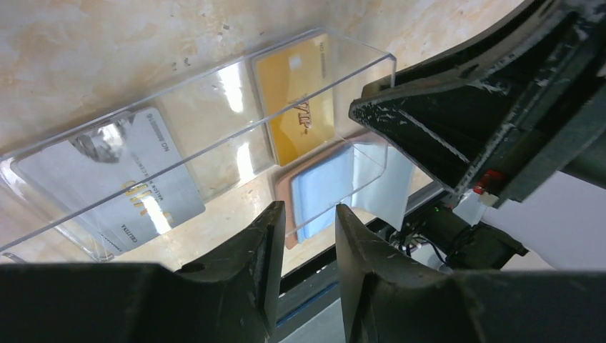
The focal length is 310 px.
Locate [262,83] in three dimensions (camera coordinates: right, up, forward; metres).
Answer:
(-0.029, 0.057, 0.198)

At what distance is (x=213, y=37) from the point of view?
0.540 ft

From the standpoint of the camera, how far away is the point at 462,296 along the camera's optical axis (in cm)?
3.3

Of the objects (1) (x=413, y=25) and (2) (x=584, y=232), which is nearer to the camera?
(1) (x=413, y=25)

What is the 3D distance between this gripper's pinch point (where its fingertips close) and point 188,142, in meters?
0.093

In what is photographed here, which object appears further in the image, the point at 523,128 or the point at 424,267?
the point at 523,128

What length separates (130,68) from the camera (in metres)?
0.150

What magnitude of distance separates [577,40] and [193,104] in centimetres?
17.4

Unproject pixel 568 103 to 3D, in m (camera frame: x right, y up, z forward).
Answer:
(0.098, 0.025, 0.114)

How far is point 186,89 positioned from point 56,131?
0.065 m

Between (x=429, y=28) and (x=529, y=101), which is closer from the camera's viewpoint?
(x=529, y=101)

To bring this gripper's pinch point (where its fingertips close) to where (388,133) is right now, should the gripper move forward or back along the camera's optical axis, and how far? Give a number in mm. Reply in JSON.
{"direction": "forward", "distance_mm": 36}

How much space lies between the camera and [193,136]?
191 mm

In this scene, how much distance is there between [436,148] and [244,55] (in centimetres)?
12.2

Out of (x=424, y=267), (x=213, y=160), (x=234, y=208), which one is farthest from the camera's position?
(x=234, y=208)

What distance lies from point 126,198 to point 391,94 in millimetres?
169

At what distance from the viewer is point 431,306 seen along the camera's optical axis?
4.1cm

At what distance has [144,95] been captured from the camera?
0.160m

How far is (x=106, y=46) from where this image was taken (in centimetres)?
13.9

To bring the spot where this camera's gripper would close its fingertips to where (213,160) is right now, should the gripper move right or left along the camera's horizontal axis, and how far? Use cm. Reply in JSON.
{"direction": "left", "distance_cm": 6.4}

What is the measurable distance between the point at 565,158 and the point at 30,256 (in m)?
0.269

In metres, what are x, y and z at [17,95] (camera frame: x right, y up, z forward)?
(-0.124, 0.033, 0.130)

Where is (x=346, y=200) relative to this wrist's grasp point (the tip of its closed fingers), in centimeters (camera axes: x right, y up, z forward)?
(4.1, -1.1, 18.1)

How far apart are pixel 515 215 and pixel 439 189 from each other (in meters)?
0.367

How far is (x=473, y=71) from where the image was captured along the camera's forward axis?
0.131 m

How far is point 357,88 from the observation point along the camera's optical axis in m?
0.255

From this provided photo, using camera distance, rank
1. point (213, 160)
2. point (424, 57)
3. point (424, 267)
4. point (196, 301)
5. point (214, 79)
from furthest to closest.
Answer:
point (424, 57) → point (213, 160) → point (214, 79) → point (424, 267) → point (196, 301)
